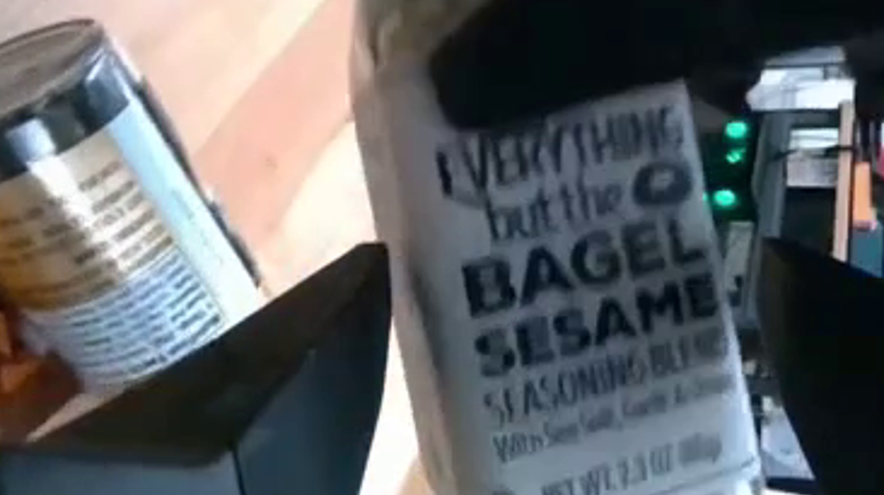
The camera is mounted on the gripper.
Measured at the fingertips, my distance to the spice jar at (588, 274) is 6 mm.
